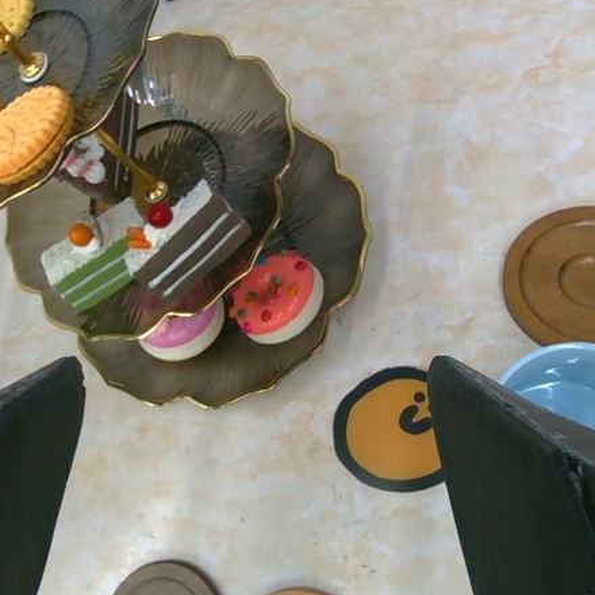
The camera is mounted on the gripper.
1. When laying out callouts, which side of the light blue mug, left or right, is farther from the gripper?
Right
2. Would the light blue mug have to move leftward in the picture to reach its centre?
Yes
